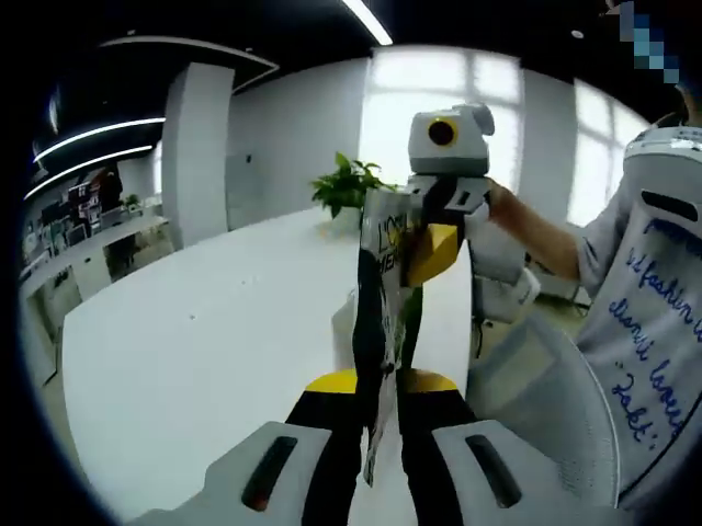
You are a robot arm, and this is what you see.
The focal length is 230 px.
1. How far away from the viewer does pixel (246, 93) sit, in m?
Maybe 2.233 m.
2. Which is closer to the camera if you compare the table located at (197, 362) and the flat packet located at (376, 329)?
The flat packet.
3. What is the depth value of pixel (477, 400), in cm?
Its depth is about 31.5 cm.
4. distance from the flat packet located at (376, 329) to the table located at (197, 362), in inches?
I'd say 16.8 in.
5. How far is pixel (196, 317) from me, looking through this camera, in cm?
Close to 42.8 cm.
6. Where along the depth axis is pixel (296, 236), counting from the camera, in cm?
About 103.8 cm.
